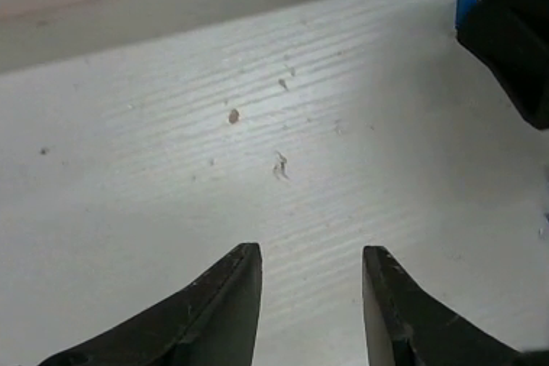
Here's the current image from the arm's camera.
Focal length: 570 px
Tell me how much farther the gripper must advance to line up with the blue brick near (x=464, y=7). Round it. 0.14 metres.
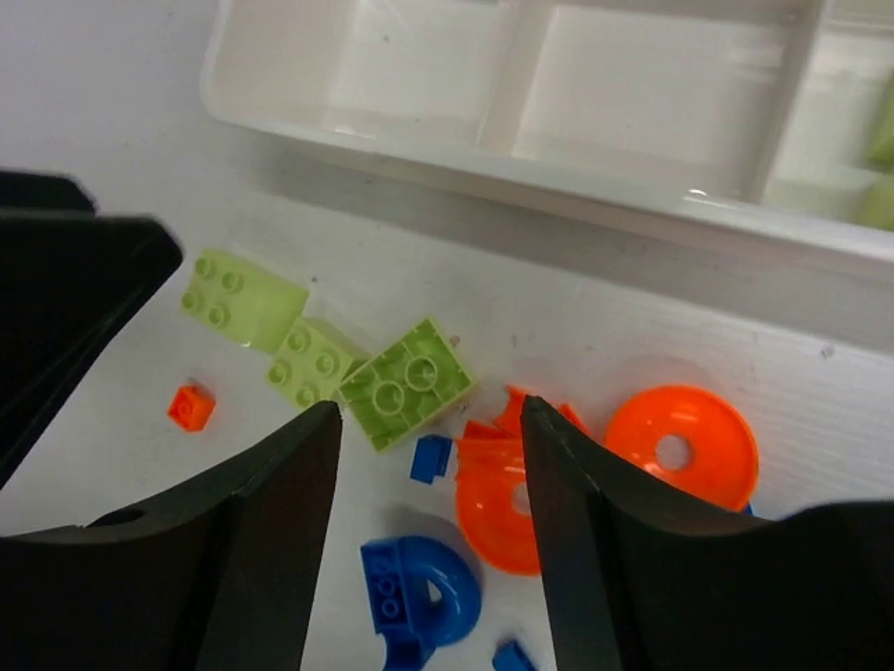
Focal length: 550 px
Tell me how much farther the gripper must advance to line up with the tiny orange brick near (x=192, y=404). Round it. 0.06 metres.
